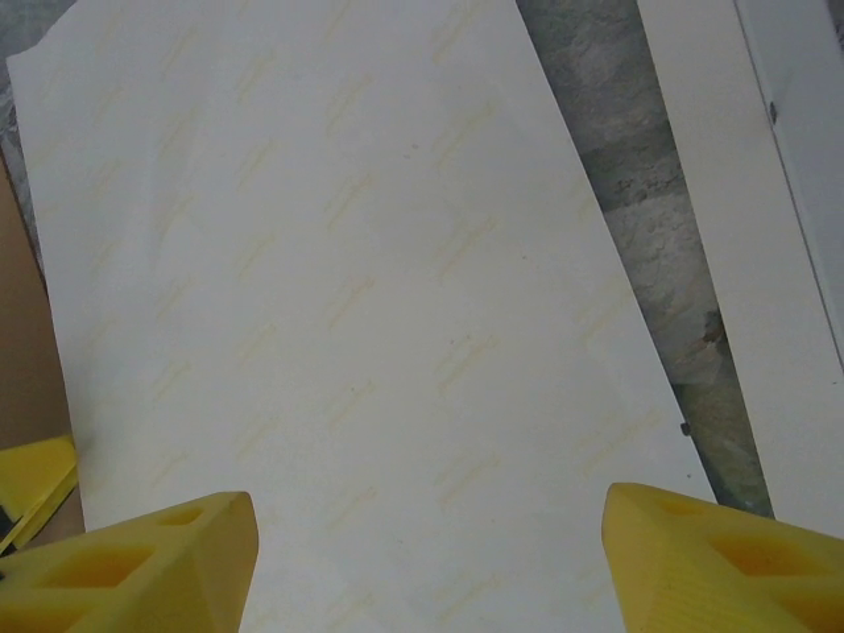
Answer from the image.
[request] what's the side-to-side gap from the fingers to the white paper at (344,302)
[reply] left: 0.036 m
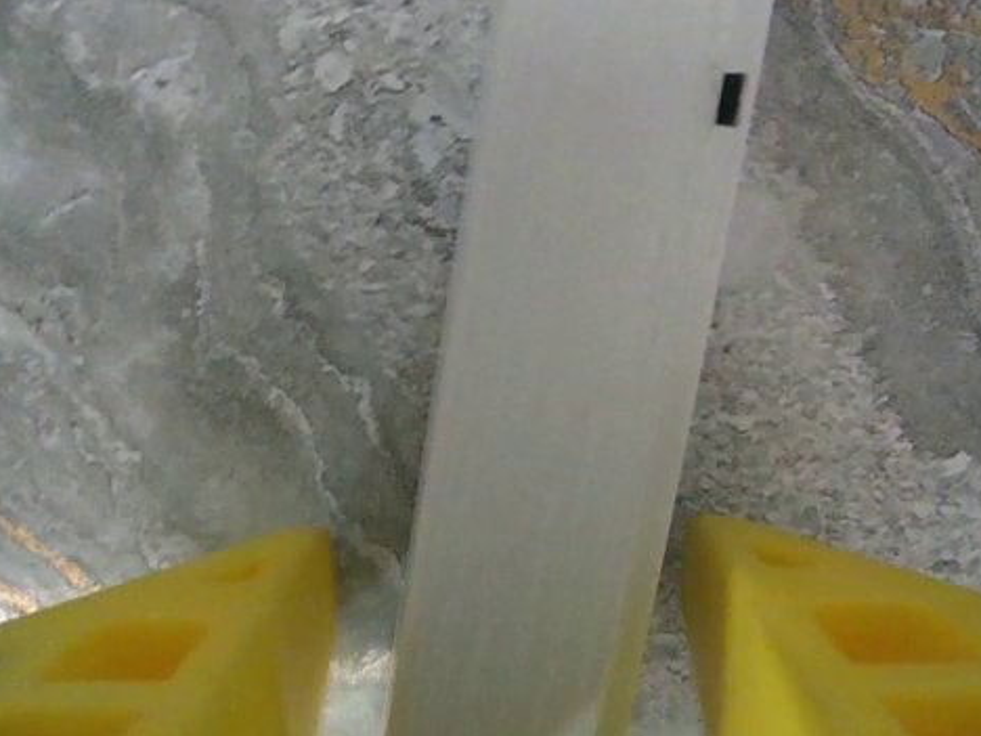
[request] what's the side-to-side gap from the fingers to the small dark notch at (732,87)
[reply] right: 0.019 m
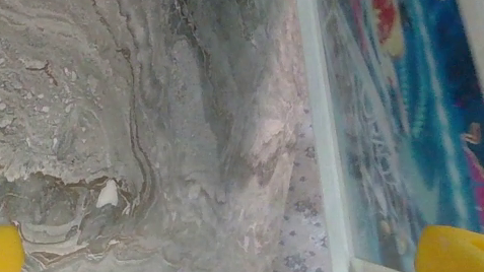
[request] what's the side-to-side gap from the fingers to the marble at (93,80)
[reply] left: 0.070 m
